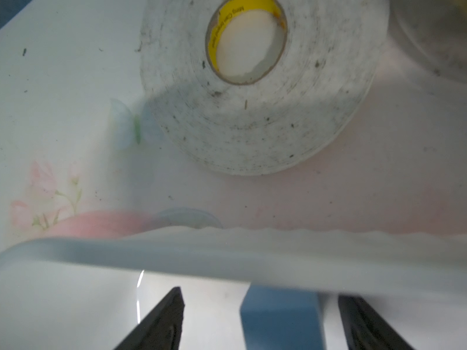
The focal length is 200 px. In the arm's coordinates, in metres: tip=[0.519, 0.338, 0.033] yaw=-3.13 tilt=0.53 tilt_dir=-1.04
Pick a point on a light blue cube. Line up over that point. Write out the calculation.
Light blue cube: pixel (281, 318)
Going straight down, the gripper lands at: (257, 293)
Offset right in the picture ≈ 0.014 m
Offset up in the picture ≈ 0.004 m
Picture right, in the arm's axes = (cos(yaw), sin(yaw)) = (cos(-3.13), sin(-3.13)) = (-1.000, -0.012)
Picture up, in the arm's axes = (-sin(yaw), cos(yaw)) = (0.012, -1.000)
Move = offset right * picture right + offset up * picture up = 0.014 * (-1.000, -0.012) + 0.004 * (0.012, -1.000) = (-0.014, -0.004) m
Target = tip + move = (0.519, 0.338) + (-0.014, -0.004) = (0.505, 0.334) m
Distance to move = sqrt((-0.014)^2 + (-0.004)^2) = 0.015 m
Lined up before moving (within 0.02 m)? 0.015 < 0.02, so yes
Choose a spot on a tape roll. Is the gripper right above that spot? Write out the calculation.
Tape roll: pixel (255, 85)
Going straight down, the gripper lands at: (257, 293)
Offset right in the picture ≈ -0.004 m
Offset up in the picture ≈ 0.096 m
Picture right, in the arm's axes = (cos(yaw), sin(yaw)) = (cos(-3.13), sin(-3.13)) = (-1.000, -0.012)
Picture up, in the arm's axes = (-sin(yaw), cos(yaw)) = (0.012, -1.000)
Move = offset right * picture right + offset up * picture up = -0.004 * (-1.000, -0.012) + 0.096 * (0.012, -1.000) = (0.005, -0.096) m
Target = tip + move = (0.519, 0.338) + (0.005, -0.096) = (0.524, 0.242) m
Distance to move = sqrt(0.005^2 + (-0.096)^2) = 0.096 m
Lined up (within 0.02 m)? 0.096 >= 0.02, so no
